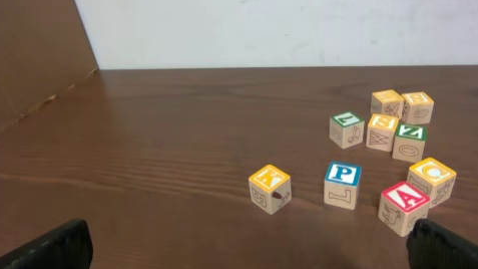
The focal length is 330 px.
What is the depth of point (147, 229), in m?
0.316
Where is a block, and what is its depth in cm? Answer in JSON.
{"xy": [403, 208], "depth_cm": 26.6}
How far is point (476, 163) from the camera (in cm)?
34.2
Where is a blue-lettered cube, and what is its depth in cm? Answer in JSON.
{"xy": [343, 173], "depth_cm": 30.9}
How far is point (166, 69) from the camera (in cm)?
68.3
